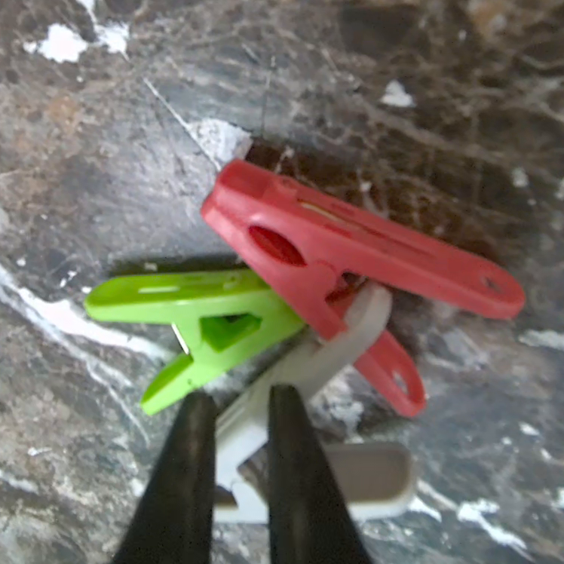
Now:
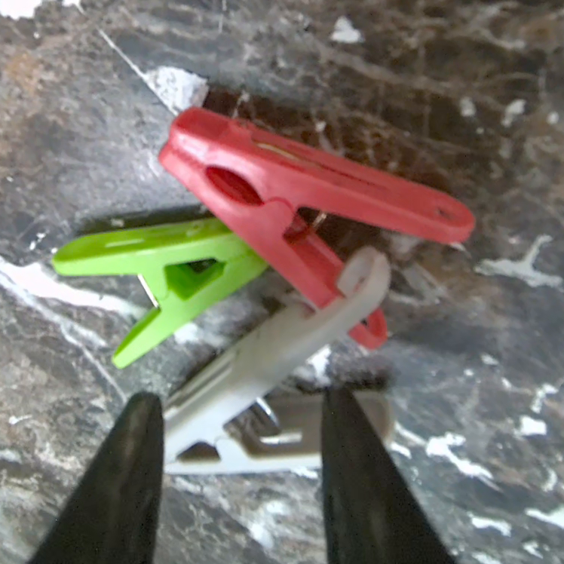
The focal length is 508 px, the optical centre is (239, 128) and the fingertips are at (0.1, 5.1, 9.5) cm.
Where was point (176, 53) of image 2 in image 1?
[220, 105]
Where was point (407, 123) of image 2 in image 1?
[456, 189]
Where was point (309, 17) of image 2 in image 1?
[360, 79]
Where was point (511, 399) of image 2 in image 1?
[550, 470]
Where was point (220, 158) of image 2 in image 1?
[264, 218]
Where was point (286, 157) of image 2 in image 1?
[331, 219]
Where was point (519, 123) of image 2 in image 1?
out of view
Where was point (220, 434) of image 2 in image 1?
[235, 477]
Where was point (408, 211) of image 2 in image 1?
[455, 283]
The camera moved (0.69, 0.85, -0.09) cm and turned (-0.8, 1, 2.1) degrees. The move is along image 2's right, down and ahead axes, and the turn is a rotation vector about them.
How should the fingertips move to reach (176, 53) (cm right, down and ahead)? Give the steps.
In image 1: (220, 105)
Lens distortion: small
With the camera's turn undone = (220, 105) rotated by (0.8, -1, -2.1) degrees = (210, 99)
Parallax in y = 99 - 53 = 46 px
Pixels from centre = 99 - 128 = -29 px
Depth = (focal length * move down - pixels from centre * move ahead) / parallax = (508 * 0.85 - (-29) * (-0.09)) / 46 = (431.8 - 2.61) / 46 = 429.19 / 46 = 9.3 cm
Right of the camera = (x - centre x) * depth / focal length = (176 - 239) * 9.3 / 508 = -1.2 cm
Down from the camera = (y - centre y) * depth / focal length = (53 - 128) * 9.3 / 508 = -1.4 cm
From the fingertips = (right, down, depth) - fingertips = (-1.2, -1.4, 9.3) - (0.1, 5.1, 9.5) = (-1.3, -6.5, -0.2) cm
Between the fingers? no
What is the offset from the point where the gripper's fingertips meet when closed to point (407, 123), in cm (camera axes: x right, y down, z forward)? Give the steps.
In image 1: (456, 189)
Lens distortion: small
With the camera's turn undone = (456, 189) rotated by (0.8, -1, -2.1) degrees = (447, 174)
Parallax in y = 174 - 123 = 51 px
Pixels from centre = 174 - 128 = 46 px
Depth = (focal length * move down - pixels from centre * move ahead) / parallax = (508 * 0.85 - 46 * (-0.09)) / 51 = (431.8 - (-4.14)) / 51 = 435.94 / 51 = 8.5 cm
Right of the camera = (x - centre x) * depth / focal length = (407 - 239) * 8.5 / 508 = 2.8 cm
Down from the camera = (y - centre y) * depth / focal length = (123 - 128) * 8.5 / 508 = -0.1 cm
From the fingertips = (right, down, depth) - fingertips = (2.8, -0.1, 8.5) - (0.1, 5.1, 9.5) = (2.7, -5.2, -1.0) cm
Between the fingers? no
